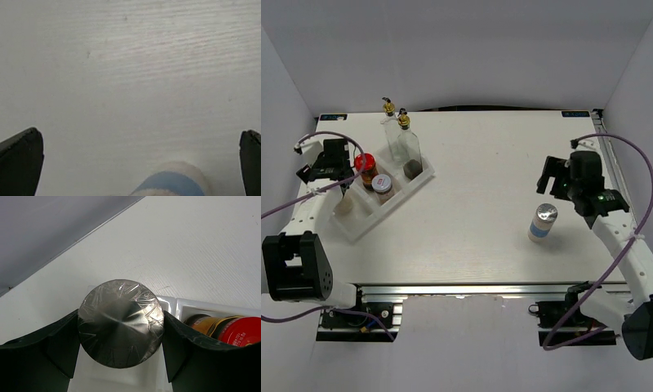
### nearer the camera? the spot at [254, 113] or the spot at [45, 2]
the spot at [254, 113]

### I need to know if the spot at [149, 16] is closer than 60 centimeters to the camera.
yes

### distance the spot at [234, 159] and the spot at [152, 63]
about 10.8 centimeters

